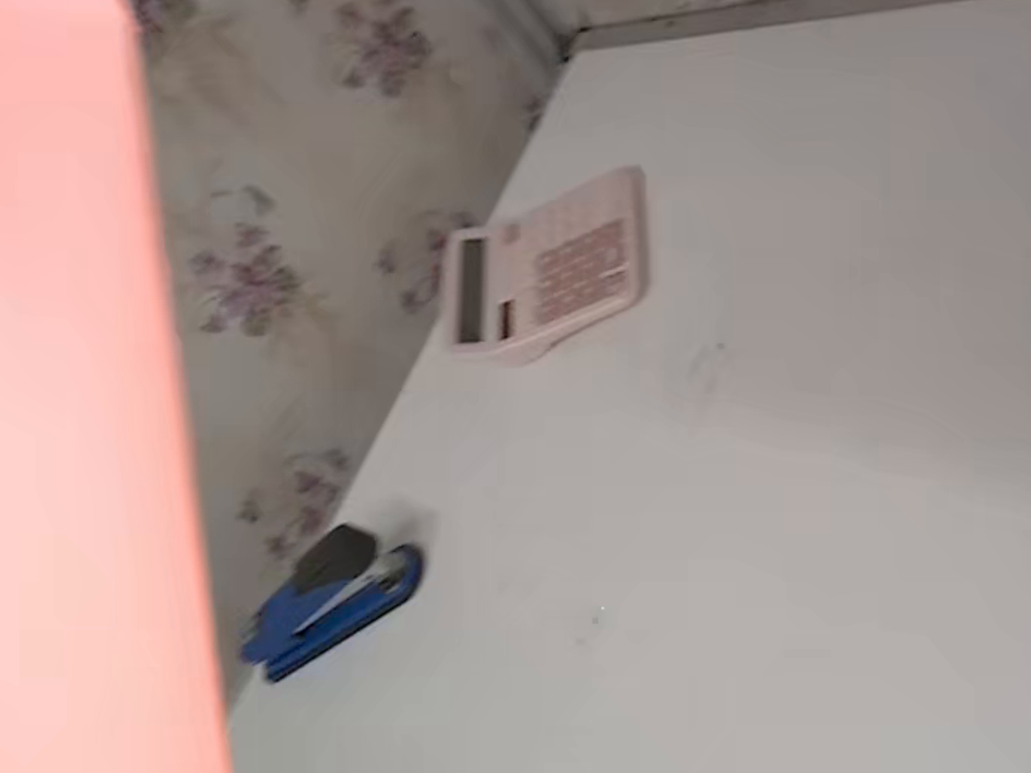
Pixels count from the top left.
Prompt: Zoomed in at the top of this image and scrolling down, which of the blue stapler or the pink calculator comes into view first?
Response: the pink calculator

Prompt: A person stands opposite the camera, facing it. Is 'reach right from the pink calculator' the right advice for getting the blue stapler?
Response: yes

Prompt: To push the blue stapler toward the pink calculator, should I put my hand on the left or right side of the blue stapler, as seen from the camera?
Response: left

